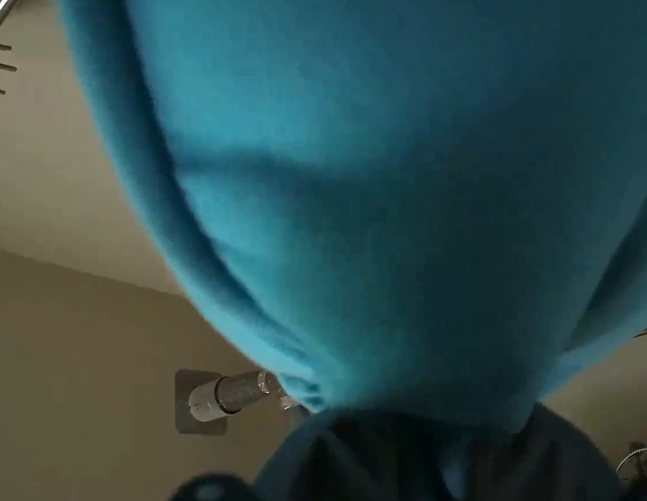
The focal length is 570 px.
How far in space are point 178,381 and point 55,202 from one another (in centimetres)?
102.2

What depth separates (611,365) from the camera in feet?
6.805

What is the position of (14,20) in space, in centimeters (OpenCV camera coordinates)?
(-71.4, -51.4, 128.7)

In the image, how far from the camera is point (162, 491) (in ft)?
7.882

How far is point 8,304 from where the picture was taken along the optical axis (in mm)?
2232

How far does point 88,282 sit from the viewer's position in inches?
99.08

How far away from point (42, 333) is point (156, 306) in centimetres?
54.2

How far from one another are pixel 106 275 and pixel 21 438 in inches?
29.48

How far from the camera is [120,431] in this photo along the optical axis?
238.4 centimetres

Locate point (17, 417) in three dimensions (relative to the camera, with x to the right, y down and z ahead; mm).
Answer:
(-1123, 605, 2113)

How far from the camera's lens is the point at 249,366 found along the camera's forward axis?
2.979 metres

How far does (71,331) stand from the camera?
7.832 feet

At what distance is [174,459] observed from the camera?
8.195ft

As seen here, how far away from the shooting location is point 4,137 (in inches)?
65.39

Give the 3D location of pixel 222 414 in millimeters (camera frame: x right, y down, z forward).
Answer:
(-456, 728, 2587)
